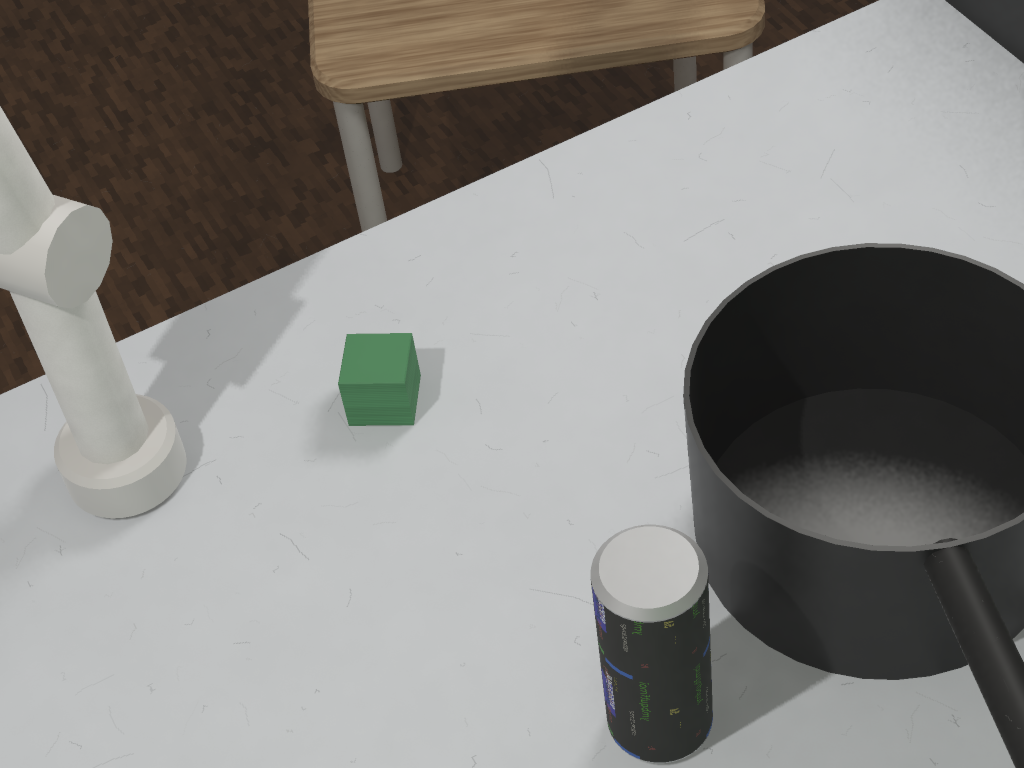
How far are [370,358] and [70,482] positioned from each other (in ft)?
0.597

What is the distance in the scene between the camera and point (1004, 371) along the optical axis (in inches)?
38.95

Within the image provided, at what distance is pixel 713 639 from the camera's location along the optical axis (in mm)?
956

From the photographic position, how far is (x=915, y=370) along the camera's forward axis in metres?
1.032

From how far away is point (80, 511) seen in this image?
41.52 inches

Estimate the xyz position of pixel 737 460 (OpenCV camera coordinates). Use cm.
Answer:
(12.6, 4.3, 102.7)

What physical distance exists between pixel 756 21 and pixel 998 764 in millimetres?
1003

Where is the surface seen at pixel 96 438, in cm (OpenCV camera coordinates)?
(-22.9, 3.0, 101.2)

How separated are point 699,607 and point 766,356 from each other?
0.740 ft

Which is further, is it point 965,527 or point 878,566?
point 965,527

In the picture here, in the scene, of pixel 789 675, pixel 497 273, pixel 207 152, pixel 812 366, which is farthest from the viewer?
pixel 207 152

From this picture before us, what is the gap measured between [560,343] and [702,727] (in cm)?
28.6

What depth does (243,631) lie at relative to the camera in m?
0.989

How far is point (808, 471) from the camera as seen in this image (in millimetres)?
1017

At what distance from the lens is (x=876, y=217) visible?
114.6cm

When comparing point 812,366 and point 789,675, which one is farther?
point 812,366

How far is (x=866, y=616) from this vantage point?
2.911 ft
